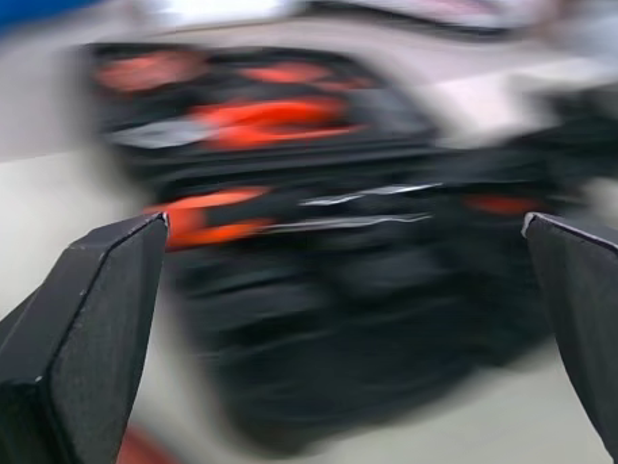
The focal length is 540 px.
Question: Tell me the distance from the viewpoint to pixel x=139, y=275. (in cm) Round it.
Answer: 9cm

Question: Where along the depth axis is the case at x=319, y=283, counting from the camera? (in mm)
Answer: 200mm

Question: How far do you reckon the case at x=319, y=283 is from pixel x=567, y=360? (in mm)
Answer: 116mm

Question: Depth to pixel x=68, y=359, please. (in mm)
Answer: 64mm

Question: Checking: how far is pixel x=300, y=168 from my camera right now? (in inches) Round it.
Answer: 10in

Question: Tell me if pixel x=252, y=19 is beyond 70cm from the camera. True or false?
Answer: False

